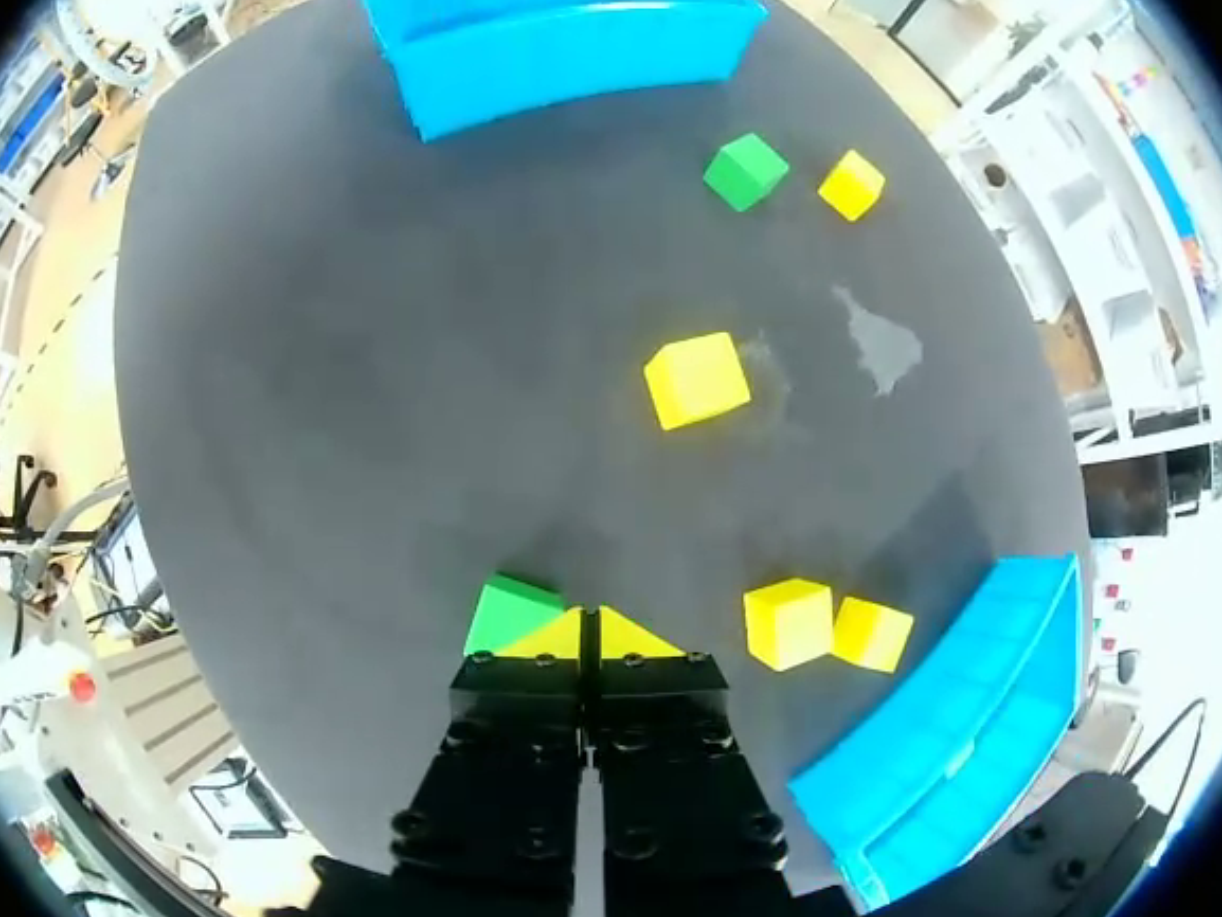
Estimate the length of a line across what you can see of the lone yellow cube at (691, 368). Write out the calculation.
Real span ≈ 3.2 cm
Edge pixels: (682, 339), (708, 417)
Span in pixels = sqrt((708 - 682)^2 + (417 - 339)^2) = 82 px
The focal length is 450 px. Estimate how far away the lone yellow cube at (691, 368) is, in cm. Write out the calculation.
Distance = focal length * real span / span in pixels = 450 * 3.2 / 82 = 17.6 cm
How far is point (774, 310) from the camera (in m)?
0.205
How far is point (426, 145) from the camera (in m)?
0.192
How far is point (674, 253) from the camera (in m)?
0.202
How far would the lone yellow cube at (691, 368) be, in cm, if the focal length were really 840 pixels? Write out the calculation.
Distance = focal length * real span / span in pixels = 840 * 3.2 / 82 = 32.8 cm
